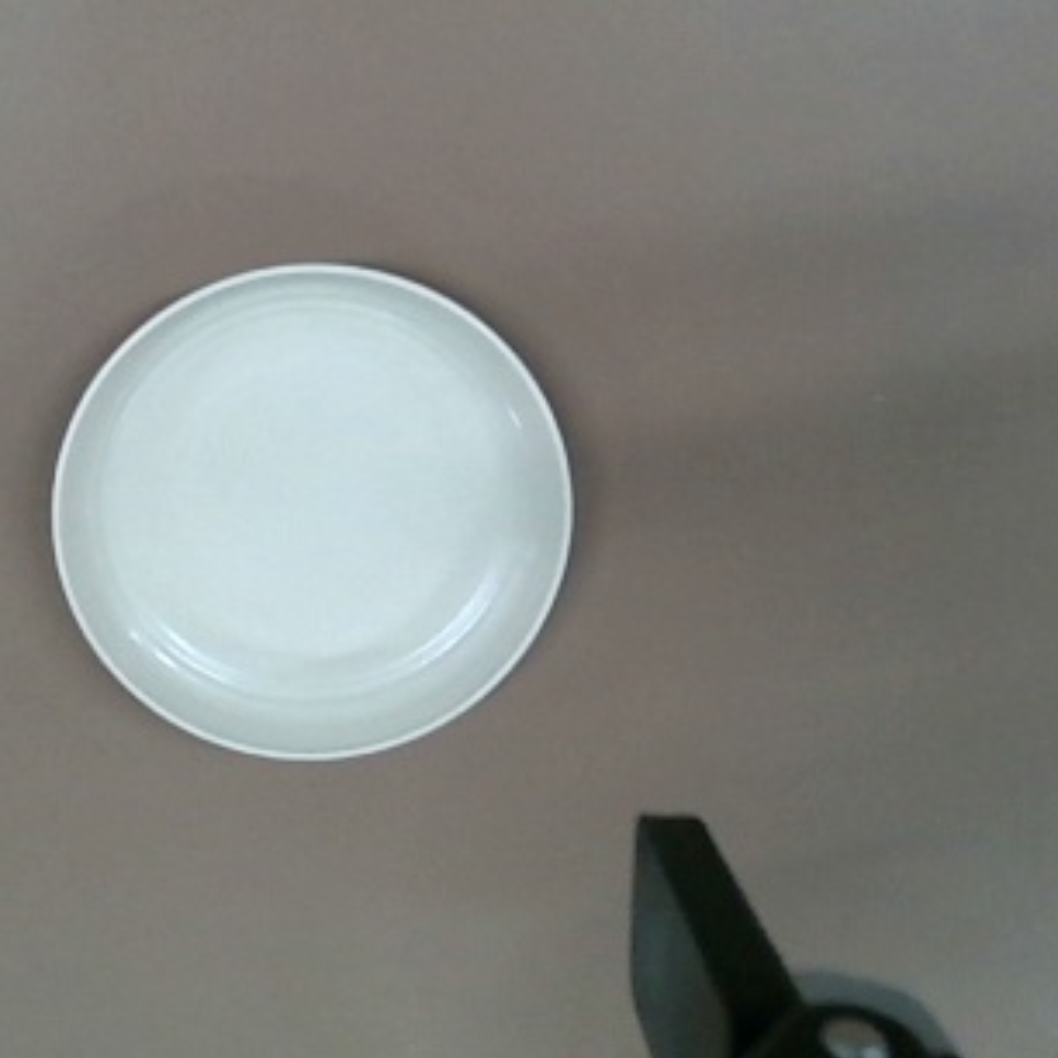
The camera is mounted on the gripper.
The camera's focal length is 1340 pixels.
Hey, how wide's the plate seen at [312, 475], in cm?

Approximately 19.9 cm.

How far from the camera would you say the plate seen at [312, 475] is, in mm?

Approximately 529 mm.

